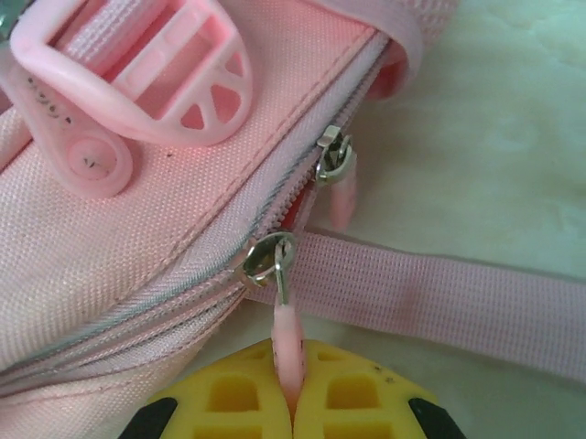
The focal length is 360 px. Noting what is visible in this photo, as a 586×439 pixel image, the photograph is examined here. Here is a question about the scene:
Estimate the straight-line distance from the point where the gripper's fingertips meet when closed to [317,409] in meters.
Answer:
0.033

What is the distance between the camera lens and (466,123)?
12.9 cm

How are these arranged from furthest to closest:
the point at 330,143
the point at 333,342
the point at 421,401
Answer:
the point at 333,342 → the point at 330,143 → the point at 421,401

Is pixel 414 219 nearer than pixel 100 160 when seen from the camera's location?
No

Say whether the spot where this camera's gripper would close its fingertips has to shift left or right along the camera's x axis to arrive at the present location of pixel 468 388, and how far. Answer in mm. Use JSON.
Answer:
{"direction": "right", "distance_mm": 48}

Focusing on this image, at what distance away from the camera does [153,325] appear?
0.082 meters

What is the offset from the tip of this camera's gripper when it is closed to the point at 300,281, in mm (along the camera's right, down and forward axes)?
(2, -16, 24)

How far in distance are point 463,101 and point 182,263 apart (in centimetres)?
11.6

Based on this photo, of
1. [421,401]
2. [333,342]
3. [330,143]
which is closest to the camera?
[421,401]

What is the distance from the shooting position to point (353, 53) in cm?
9.0

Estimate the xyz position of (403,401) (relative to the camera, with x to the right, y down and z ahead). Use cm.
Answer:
(1.9, 3.1, 6.2)

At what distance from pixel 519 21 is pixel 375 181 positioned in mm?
89

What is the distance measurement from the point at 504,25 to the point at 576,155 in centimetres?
6.2

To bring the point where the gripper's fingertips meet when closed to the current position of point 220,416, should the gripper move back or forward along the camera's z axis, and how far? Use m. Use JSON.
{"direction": "back", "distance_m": 0.034}

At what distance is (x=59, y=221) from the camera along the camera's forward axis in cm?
7.8

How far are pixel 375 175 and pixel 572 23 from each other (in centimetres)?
9.5

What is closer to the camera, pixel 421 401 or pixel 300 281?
pixel 421 401

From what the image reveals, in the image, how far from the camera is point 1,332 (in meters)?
0.071

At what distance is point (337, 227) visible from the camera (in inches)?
4.83

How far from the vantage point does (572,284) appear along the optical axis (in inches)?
4.03

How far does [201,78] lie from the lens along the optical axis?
0.073m

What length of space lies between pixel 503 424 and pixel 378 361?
35 millimetres

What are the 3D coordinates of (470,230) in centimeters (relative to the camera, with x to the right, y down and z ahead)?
(5.7, 0.2, 11.5)

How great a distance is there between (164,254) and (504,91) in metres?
0.130

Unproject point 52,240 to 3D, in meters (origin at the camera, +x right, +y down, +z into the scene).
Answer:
(-0.052, 0.004, 0.077)

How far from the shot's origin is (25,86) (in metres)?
0.066

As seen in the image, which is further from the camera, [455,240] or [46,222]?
[455,240]
